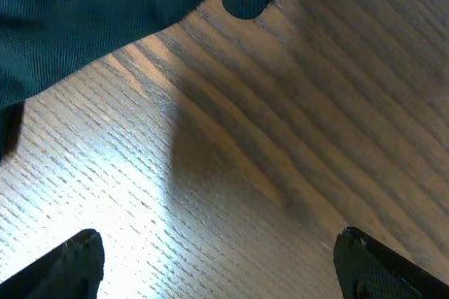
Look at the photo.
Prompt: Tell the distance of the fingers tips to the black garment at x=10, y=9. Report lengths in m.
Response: 0.110 m

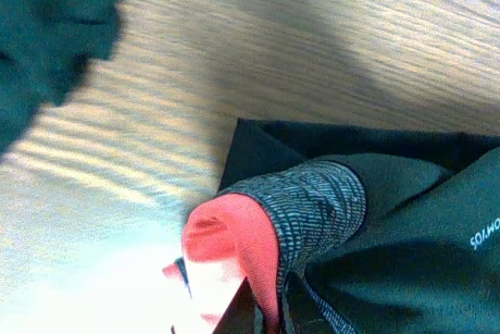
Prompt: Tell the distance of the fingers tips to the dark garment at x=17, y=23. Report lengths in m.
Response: 0.190 m

